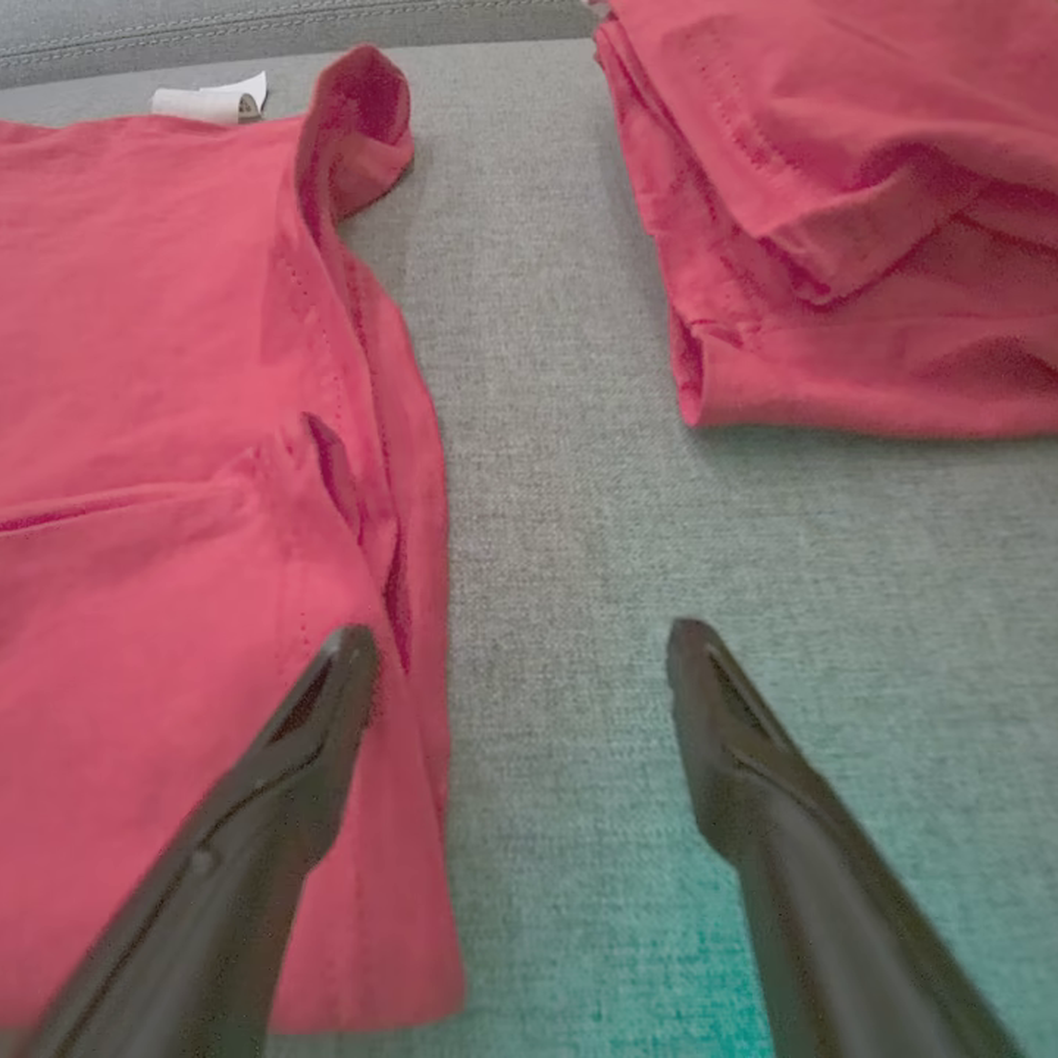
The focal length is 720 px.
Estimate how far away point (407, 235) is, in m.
0.186
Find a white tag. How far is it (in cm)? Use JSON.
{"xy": [209, 100], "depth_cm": 21.6}
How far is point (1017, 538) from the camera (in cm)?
13.6
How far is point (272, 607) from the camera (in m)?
0.114
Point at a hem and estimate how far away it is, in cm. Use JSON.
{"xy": [920, 409], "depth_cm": 14.3}
